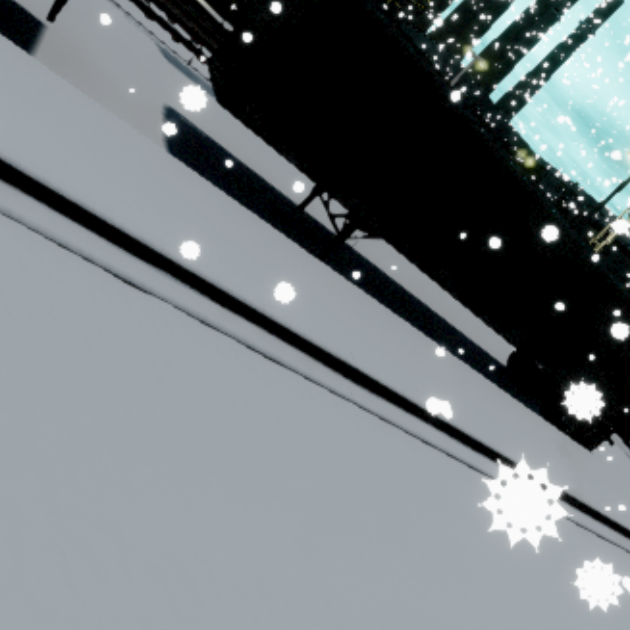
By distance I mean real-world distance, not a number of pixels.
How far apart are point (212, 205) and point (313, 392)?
3007 millimetres

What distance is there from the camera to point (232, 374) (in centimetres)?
612

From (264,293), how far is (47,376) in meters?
3.41

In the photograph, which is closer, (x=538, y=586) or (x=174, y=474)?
(x=174, y=474)

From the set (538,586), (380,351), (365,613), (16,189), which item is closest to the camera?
(365,613)

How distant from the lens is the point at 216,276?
22.0 feet

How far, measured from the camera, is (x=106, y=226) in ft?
19.6

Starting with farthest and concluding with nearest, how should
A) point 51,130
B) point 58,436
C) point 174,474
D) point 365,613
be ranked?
point 51,130
point 365,613
point 174,474
point 58,436

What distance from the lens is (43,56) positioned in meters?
9.19

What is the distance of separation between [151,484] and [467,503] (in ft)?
16.6

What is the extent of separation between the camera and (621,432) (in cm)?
1742

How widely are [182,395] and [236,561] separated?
146cm

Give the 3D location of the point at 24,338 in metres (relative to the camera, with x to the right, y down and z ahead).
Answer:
(-1.98, 0.14, 4.47)

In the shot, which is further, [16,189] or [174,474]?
[16,189]

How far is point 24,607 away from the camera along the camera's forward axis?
126 inches

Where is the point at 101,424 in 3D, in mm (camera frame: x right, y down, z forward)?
(-1425, 728, 4390)

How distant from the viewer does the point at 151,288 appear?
6052 mm

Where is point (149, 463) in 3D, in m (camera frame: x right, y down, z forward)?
(-1.12, 1.01, 4.46)

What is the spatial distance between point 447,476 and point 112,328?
503 cm

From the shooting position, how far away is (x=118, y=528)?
390 centimetres

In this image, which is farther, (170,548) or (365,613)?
(365,613)

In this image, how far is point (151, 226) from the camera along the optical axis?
6.43m

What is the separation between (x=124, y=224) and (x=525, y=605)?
20.0 feet
